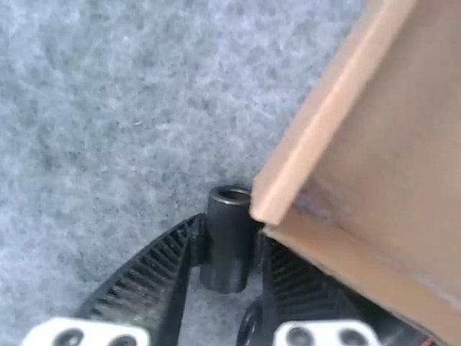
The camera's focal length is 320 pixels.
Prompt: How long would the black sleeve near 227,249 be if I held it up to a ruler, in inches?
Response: Probably 1.7 inches.

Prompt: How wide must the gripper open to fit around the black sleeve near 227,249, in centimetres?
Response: I'd say 2.0 centimetres.

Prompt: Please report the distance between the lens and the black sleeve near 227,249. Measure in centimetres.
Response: The depth is 12.4 centimetres.

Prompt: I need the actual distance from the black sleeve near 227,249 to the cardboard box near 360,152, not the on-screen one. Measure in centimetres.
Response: That's roughly 6.7 centimetres.

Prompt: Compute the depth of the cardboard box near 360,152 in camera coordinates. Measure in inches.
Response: Approximately 5.3 inches.

